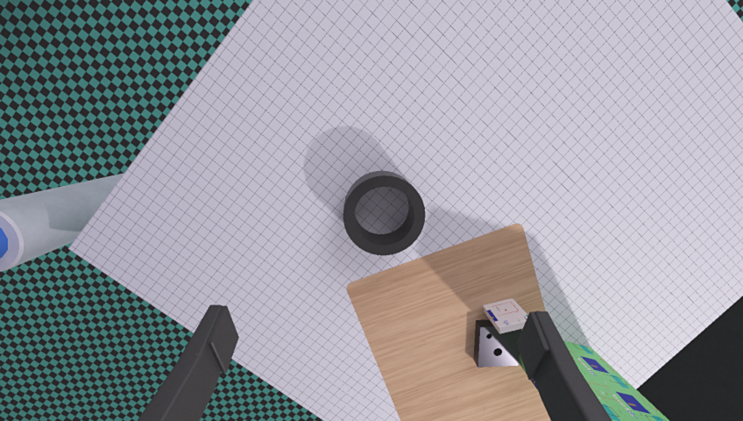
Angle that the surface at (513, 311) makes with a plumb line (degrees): 0°
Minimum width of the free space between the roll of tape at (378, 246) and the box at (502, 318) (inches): 6.4 inches
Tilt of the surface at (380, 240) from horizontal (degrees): 89°
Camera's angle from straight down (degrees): 14°
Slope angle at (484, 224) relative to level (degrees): 0°
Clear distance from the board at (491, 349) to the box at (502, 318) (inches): 0.6 inches
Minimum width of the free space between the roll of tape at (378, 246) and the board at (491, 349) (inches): 6.9 inches
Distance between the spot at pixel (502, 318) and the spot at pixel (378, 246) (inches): 8.0 inches
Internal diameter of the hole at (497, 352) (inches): 0.5 inches
